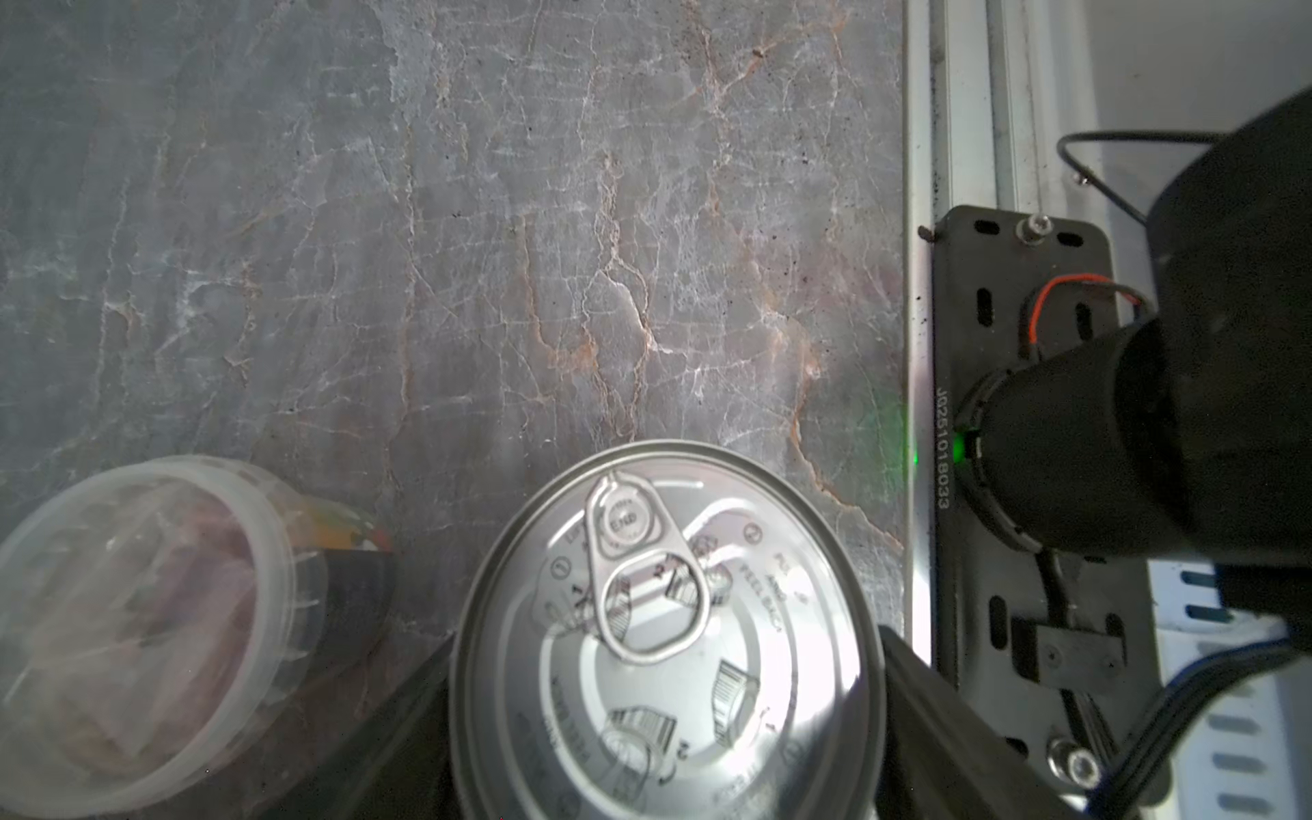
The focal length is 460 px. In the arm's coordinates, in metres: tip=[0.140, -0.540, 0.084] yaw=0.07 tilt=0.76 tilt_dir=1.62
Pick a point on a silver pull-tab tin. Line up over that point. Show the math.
Silver pull-tab tin: pixel (661, 639)
Where the gripper would land: (662, 657)
Gap right in the image: about -0.001 m
Gap up in the image: about 0.007 m
Image right, in the arm's axes = (cos(yaw), sin(yaw)) = (cos(0.07), sin(0.07)) = (0.998, 0.070)
Image up, in the arm's axes = (-sin(yaw), cos(yaw)) = (-0.070, 0.998)
Move = gap right * image right + gap up * image up = -0.001 * (0.998, 0.070) + 0.007 * (-0.070, 0.998) = (-0.001, 0.007) m
Goal = tip + move = (0.140, -0.540) + (-0.001, 0.007) = (0.139, -0.533) m
Length of the move = sqrt((-0.001)^2 + 0.007^2) = 0.007 m
Already lined up (within 0.02 m)? 0.007 < 0.02, so yes
